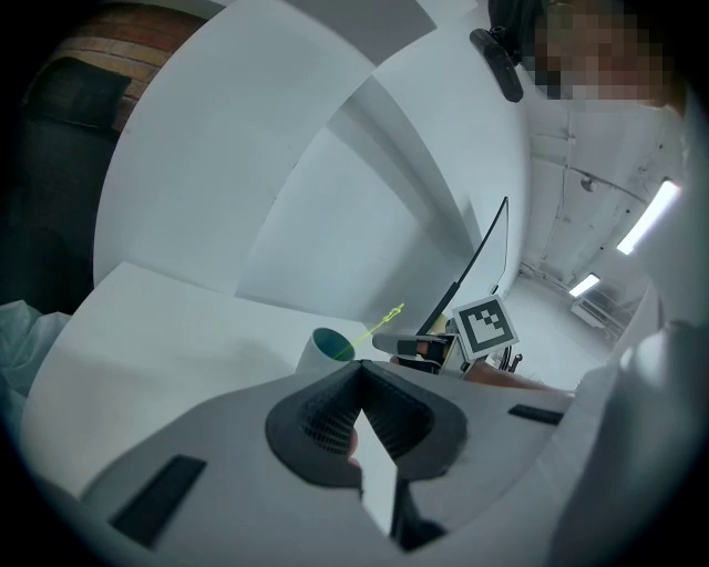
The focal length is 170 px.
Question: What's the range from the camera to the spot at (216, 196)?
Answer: 0.262 m.

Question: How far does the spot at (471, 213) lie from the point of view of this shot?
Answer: 0.814 m.

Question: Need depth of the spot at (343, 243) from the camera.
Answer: 0.689 m from the camera.

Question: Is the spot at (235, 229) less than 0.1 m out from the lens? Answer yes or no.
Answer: no

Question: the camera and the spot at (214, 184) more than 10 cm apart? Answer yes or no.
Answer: yes

